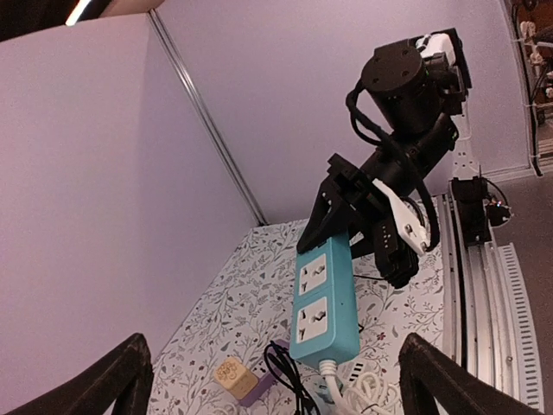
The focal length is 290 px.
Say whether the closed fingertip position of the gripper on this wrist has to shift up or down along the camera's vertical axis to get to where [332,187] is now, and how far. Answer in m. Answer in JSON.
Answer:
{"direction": "up", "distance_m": 0.068}

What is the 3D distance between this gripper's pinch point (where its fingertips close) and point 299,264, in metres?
0.204

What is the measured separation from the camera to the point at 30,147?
0.520 metres

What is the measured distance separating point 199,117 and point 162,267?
55.0 cm

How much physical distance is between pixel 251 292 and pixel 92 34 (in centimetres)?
91.0

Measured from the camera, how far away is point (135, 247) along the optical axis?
0.736 metres

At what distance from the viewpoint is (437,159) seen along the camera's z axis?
25.3 cm

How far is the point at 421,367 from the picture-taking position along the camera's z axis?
2.99 inches

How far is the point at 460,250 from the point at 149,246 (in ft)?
2.648

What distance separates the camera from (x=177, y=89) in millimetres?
951

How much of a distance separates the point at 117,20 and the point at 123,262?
30.04 inches

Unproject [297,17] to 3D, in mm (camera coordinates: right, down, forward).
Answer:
(68, -534, 734)

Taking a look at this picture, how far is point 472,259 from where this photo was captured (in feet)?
1.770

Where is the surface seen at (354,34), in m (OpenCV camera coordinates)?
(0.223, -0.466, 0.704)

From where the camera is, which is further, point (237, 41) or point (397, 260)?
point (237, 41)

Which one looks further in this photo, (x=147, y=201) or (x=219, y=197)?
(x=219, y=197)

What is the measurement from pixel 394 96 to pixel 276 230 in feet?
2.898

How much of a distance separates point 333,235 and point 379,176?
71 mm

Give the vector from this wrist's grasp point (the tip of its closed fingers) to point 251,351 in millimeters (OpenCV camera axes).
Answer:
(-51, 285, 522)

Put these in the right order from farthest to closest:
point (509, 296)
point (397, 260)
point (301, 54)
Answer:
point (301, 54), point (509, 296), point (397, 260)

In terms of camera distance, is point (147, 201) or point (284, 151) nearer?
point (147, 201)

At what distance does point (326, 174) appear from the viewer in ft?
3.255

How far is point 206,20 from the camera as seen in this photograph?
2.726 feet

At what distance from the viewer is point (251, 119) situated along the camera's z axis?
3.235 feet

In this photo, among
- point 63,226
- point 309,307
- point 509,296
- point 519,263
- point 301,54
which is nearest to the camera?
point 309,307

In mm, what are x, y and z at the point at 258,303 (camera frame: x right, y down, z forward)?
(-40, 268, 754)

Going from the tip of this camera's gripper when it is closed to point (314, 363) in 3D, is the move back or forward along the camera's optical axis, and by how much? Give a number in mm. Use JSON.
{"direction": "forward", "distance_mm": 113}
